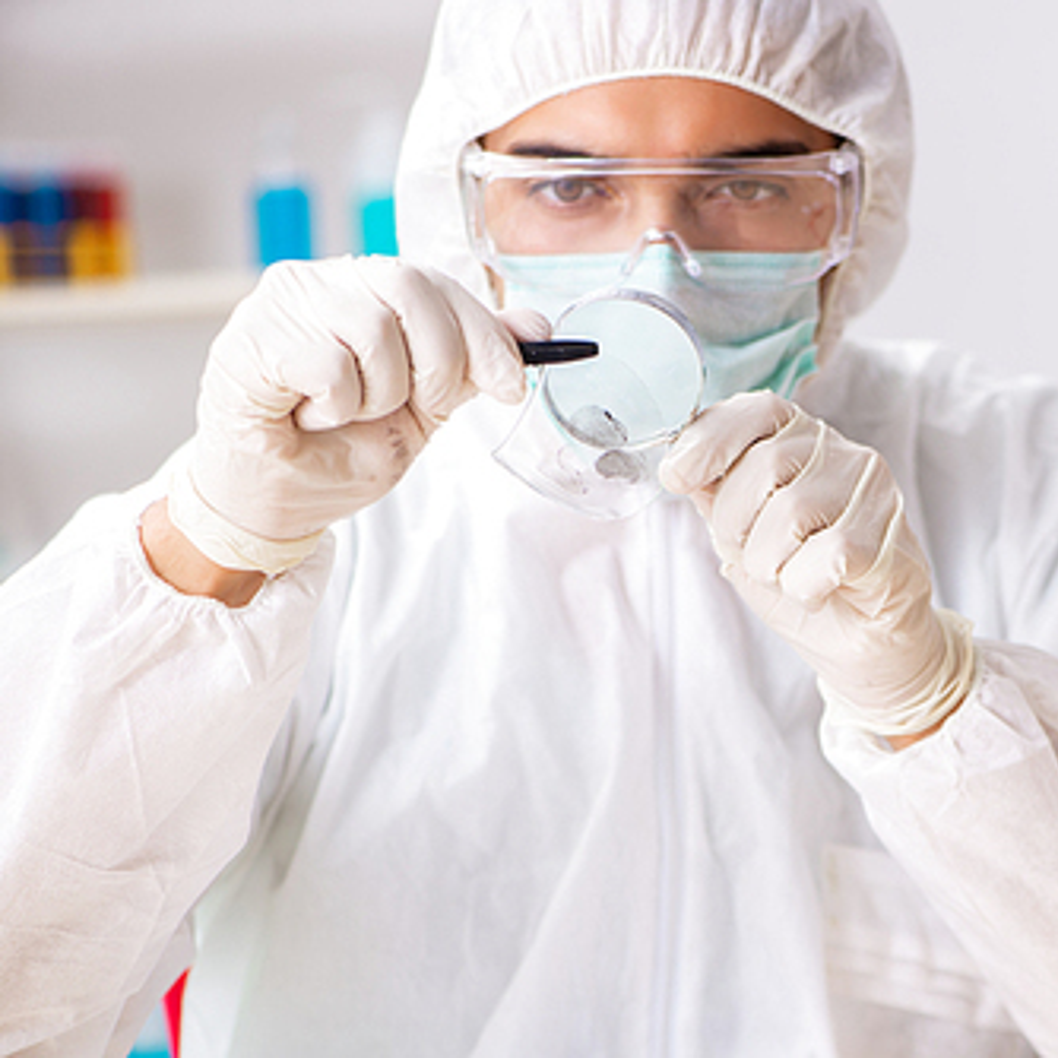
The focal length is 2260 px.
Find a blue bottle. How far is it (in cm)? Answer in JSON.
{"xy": [280, 197], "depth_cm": 154.0}
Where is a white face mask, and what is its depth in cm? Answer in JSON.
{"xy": [720, 308], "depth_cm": 92.2}
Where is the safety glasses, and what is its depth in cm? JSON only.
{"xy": [669, 207], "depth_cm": 91.0}
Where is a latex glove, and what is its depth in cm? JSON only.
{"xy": [331, 400], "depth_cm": 77.6}
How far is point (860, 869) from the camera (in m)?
0.94
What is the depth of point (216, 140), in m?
1.65
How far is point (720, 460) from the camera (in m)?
0.81
